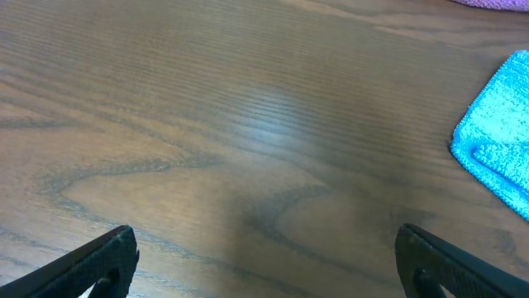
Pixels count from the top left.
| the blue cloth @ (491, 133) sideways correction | right 19.2 centimetres |
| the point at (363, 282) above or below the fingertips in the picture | below |
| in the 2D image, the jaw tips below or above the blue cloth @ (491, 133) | below |
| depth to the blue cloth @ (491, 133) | 22.3 centimetres |
